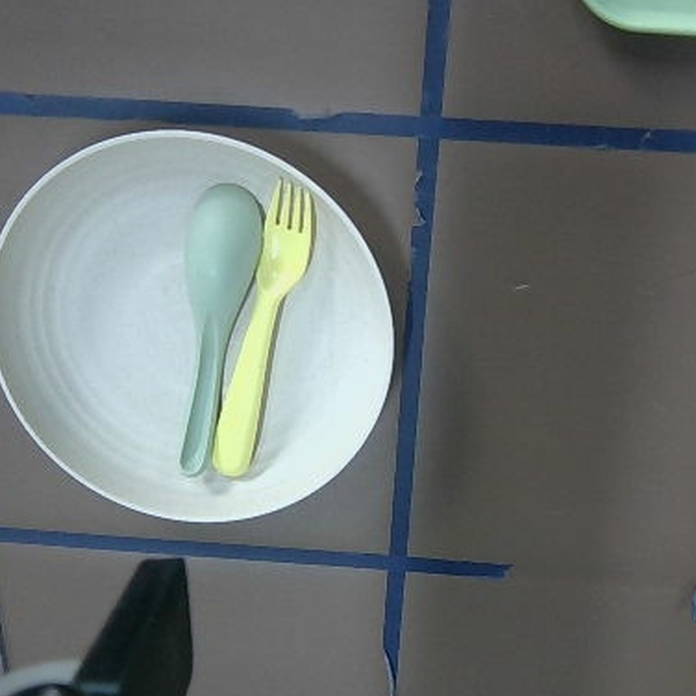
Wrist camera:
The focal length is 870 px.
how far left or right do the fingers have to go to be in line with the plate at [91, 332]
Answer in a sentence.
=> The side offset from the fingertips to the plate at [91, 332] works out to 0.167 m left.
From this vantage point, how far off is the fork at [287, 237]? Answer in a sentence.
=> The camera sees the fork at a depth of 0.410 m.
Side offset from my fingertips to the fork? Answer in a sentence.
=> The horizontal offset in the image from the tool tip to the fork is 0.063 m left.
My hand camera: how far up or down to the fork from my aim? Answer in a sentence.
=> The vertical component of the fork's offset from the gripper axis, in the wrist image, is 0.045 m up.
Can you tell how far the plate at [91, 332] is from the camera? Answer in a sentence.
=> In this image, the depth of the plate at [91, 332] is roughly 0.442 m.
